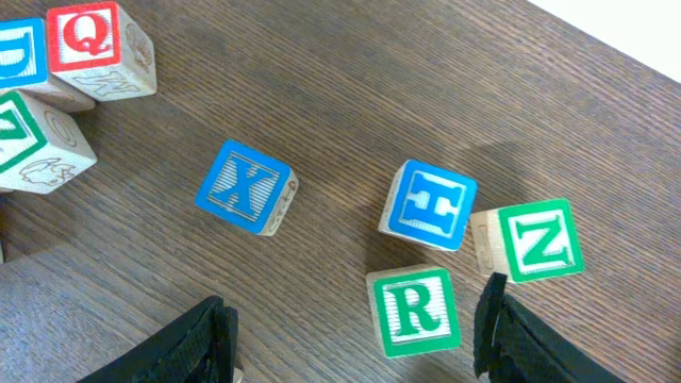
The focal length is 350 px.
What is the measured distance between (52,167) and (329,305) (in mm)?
139

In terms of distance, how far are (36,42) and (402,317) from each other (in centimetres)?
19.0

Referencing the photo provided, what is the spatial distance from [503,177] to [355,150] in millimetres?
74

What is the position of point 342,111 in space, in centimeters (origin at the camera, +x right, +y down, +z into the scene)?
(0.2, -4.0, 17.4)

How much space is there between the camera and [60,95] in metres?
0.15

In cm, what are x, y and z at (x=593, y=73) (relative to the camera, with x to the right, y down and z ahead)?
(13.3, -6.1, 17.8)

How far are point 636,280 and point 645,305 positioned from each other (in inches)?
0.47

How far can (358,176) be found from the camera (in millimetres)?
169

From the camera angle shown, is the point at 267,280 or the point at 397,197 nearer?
the point at 397,197

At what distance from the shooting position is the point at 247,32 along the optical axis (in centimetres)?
18.0

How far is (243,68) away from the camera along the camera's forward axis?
0.18 meters

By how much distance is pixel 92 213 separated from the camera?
16.6cm

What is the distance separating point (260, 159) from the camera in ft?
0.46

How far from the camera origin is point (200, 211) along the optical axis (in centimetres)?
16.7

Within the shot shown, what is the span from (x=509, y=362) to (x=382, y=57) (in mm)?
150

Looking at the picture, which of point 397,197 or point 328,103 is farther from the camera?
point 328,103

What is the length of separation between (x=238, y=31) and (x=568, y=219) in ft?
0.58

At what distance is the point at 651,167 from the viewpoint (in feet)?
0.56

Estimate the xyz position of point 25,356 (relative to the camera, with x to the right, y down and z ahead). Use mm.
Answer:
(-143, 76, 157)

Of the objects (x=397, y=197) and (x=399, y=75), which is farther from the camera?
(x=399, y=75)

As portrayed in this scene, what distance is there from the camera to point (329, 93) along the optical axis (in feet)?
0.58
